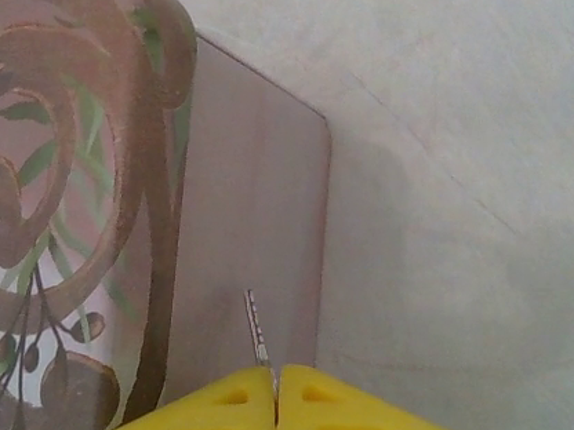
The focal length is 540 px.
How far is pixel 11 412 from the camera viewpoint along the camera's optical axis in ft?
0.26

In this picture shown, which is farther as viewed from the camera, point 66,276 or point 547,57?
point 547,57

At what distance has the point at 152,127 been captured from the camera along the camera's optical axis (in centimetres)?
7.8

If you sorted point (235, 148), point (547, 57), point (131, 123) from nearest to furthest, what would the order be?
1. point (131, 123)
2. point (235, 148)
3. point (547, 57)

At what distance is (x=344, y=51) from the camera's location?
0.16 m

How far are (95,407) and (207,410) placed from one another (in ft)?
0.05

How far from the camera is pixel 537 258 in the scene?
131mm

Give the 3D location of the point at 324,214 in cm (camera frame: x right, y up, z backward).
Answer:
(1.0, 0.0, -15.0)

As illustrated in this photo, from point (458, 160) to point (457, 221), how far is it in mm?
16

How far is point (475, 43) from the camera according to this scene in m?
0.14

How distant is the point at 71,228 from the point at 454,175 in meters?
0.10

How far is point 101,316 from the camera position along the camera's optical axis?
0.246 ft

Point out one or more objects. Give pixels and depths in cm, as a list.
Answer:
- pink illustrated tin box [246, 206]: 10.5 cm
- key [258, 328]: 10.9 cm

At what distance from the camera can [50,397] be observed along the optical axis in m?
0.08

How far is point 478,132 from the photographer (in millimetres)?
139

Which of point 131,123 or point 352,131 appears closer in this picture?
point 131,123

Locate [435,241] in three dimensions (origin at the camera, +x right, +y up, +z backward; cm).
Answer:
(3.8, -0.7, -14.2)

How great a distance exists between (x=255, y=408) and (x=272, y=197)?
49 millimetres
